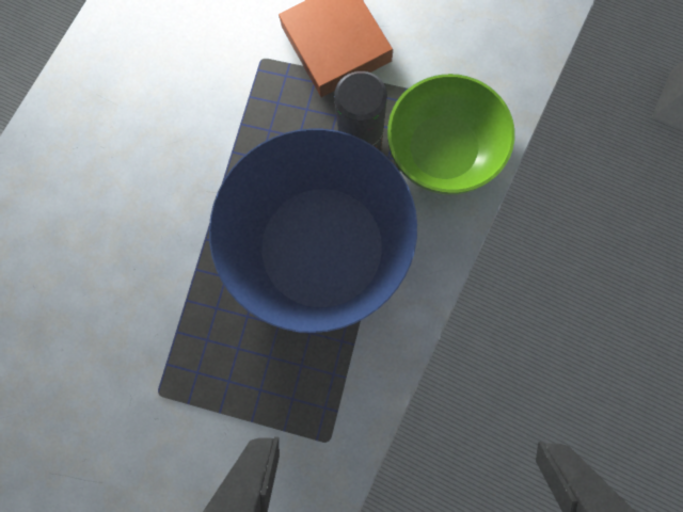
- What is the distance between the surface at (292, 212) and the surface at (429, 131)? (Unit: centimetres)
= 20.1
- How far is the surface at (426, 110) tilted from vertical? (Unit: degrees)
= 51
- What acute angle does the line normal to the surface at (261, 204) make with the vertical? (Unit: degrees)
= 74
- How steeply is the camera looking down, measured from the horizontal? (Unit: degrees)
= 80
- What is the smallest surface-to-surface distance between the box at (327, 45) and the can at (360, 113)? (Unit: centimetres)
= 5.8
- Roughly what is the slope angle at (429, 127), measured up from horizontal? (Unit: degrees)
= 0
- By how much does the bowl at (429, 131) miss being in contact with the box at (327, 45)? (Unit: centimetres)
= 6.4
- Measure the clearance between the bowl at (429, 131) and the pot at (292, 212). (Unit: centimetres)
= 3.7
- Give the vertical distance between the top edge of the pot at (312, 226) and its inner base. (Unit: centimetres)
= 10.8
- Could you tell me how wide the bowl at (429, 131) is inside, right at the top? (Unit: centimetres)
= 14.0
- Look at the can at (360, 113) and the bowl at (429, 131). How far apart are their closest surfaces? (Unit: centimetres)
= 0.5
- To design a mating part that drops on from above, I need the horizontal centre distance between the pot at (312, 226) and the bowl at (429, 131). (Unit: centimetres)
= 19.9
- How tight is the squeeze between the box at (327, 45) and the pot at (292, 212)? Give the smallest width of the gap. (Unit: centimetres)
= 11.3
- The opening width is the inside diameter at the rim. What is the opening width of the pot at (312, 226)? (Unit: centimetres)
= 20.5
